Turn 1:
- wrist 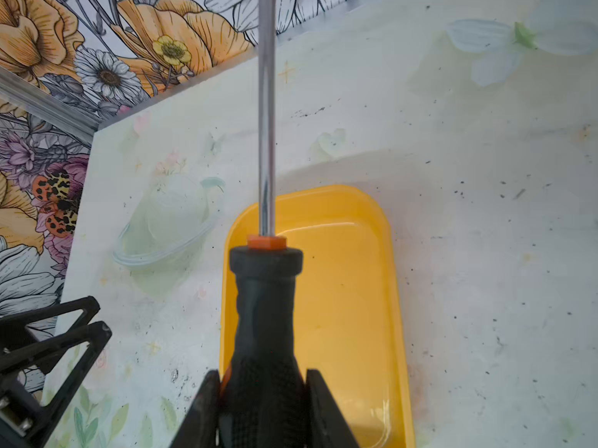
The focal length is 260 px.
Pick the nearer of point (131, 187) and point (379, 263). point (379, 263)
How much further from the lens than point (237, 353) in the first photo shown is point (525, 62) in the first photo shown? 7.4 inches
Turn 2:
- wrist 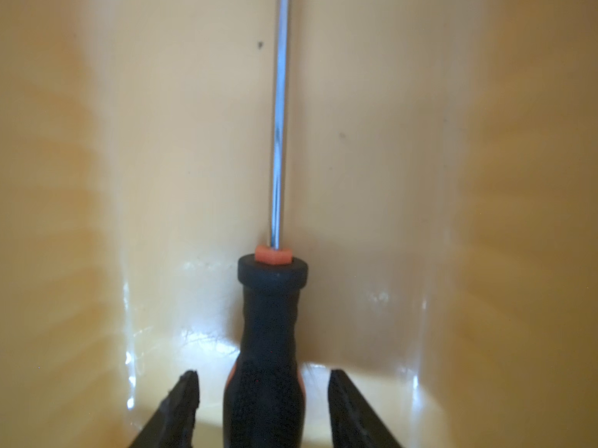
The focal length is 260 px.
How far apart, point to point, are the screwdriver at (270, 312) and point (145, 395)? 4.0 inches
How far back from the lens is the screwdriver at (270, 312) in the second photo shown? 3.6 inches
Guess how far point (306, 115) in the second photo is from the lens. 4.1 inches
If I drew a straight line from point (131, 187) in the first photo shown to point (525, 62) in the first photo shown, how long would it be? 22.4 inches
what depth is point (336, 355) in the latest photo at 4.8 inches
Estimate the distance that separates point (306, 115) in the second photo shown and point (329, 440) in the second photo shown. 5.6 inches
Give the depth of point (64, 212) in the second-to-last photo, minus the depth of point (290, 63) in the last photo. 18.9 inches
